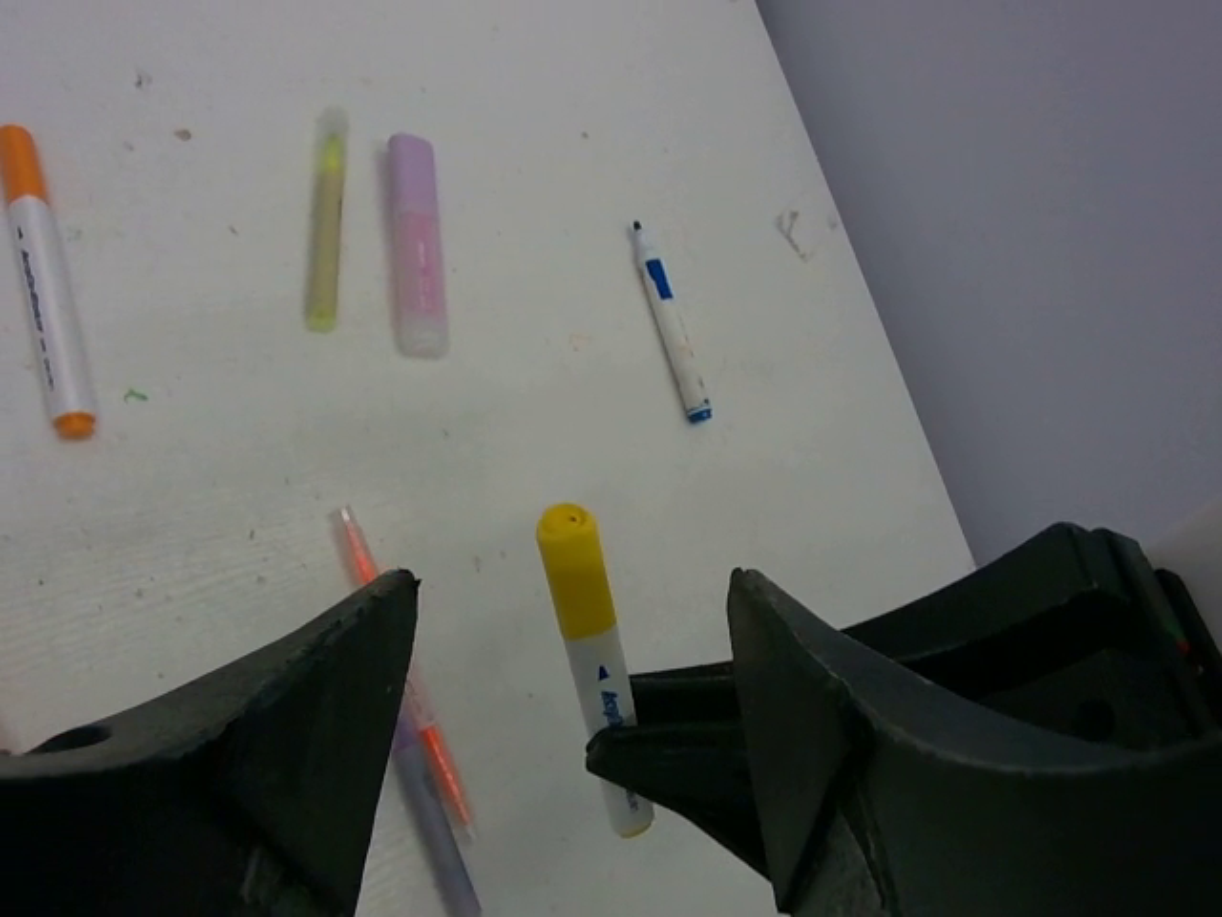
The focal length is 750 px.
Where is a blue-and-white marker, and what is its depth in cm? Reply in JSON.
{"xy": [652, 266], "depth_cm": 48.1}
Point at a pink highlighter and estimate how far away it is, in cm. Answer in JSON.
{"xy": [422, 319], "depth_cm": 36.2}
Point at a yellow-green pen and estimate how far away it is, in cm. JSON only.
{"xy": [333, 125], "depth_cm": 37.5}
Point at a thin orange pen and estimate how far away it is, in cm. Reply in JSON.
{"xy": [461, 807], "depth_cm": 31.8}
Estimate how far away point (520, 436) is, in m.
0.394
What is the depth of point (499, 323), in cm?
40.6
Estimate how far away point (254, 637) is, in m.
0.290
